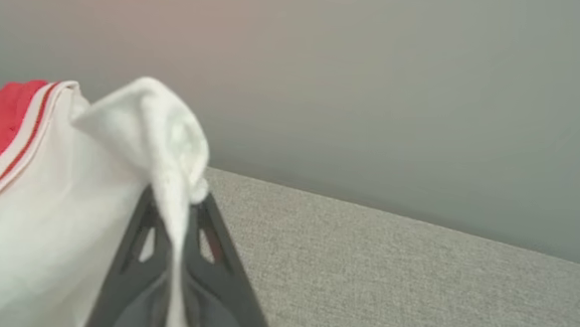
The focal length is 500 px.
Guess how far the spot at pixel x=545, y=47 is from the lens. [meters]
0.39m.
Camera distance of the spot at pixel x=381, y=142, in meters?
0.48m.
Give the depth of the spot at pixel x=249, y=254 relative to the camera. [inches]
11in.
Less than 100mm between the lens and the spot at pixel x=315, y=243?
No.
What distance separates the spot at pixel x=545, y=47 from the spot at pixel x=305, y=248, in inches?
9in.
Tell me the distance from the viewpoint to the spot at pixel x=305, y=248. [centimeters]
29cm.
